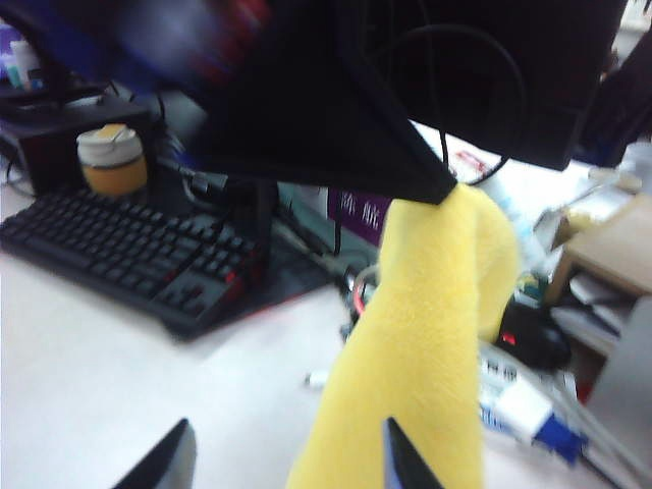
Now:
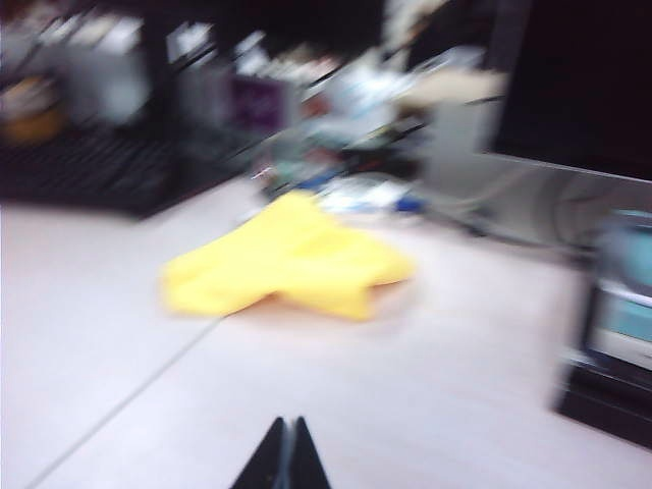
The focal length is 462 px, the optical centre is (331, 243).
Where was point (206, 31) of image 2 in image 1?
hidden
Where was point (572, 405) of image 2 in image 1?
out of view
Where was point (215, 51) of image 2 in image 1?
hidden
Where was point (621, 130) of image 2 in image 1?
out of view
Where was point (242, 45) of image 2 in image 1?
hidden
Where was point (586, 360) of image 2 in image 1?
out of view
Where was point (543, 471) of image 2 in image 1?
out of view
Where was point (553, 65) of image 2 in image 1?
out of view
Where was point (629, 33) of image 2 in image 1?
out of view
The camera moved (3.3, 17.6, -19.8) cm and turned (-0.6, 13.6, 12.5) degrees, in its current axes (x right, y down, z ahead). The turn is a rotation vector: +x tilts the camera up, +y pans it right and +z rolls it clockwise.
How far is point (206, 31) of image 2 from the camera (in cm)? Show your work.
Same point in image 1: hidden, so can't triangulate
Estimated depth ≈ 73.8 cm
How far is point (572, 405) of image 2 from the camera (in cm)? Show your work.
Same point in image 1: out of view, so can't triangulate
Estimated depth ≈ 38.1 cm
